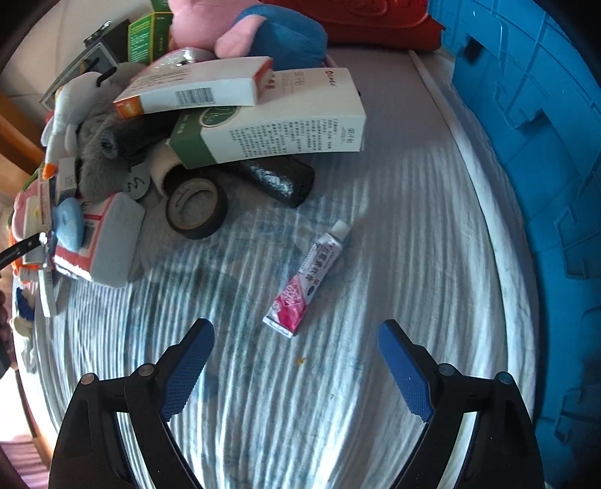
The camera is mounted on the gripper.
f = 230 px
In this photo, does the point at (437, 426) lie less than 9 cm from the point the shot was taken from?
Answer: yes
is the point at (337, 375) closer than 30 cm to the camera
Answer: yes
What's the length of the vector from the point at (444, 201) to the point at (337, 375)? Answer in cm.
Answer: 16.8 cm
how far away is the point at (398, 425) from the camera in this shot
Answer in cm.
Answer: 12.5 cm
